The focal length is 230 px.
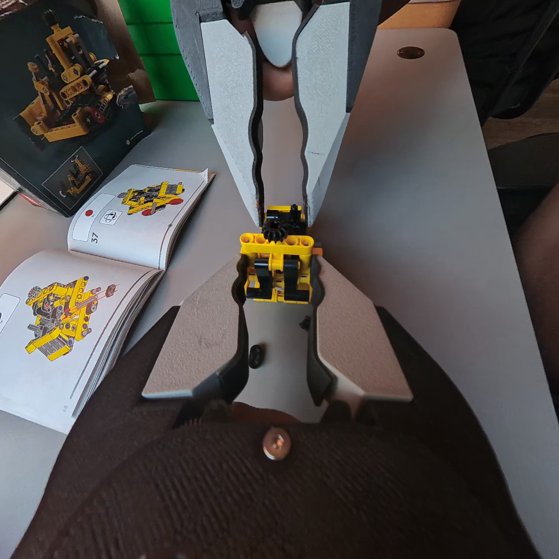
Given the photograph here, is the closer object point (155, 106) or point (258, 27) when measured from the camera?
point (258, 27)

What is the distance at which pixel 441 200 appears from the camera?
0.678 feet

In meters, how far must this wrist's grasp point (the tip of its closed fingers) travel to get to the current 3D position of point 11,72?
0.229

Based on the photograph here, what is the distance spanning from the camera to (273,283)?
0.489ft

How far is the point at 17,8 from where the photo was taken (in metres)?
0.157

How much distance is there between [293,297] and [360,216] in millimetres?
110

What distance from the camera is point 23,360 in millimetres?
157

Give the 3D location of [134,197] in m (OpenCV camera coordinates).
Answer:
(-0.138, -0.078, 0.224)

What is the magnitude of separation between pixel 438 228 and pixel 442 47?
318 millimetres

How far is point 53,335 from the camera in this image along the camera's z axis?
161 millimetres

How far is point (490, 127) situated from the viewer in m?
1.258

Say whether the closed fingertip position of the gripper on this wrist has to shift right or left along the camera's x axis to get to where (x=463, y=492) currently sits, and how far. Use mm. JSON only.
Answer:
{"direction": "right", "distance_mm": 35}

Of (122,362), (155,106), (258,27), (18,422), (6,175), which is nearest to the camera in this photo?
(122,362)

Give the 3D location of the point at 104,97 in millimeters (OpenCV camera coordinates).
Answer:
(-170, -176, 228)

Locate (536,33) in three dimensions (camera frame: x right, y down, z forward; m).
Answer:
(0.520, -0.497, 0.474)

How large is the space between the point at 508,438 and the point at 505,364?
0.135ft

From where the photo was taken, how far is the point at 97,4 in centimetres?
21.9

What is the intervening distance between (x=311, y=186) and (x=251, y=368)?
0.120 meters

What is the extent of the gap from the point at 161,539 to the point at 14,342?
0.672ft

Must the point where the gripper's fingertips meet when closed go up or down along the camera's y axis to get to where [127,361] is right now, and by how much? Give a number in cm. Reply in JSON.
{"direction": "down", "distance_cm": 4.0}

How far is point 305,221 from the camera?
0.157 metres

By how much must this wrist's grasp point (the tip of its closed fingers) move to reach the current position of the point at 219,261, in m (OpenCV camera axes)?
(-0.050, 0.000, 0.046)

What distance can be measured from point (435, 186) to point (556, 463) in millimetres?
204

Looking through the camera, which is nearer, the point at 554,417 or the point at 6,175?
the point at 554,417

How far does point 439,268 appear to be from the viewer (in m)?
0.179

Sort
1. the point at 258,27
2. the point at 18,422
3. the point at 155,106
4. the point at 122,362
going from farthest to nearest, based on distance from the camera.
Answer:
the point at 155,106
the point at 18,422
the point at 258,27
the point at 122,362

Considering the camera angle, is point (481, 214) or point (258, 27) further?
point (481, 214)
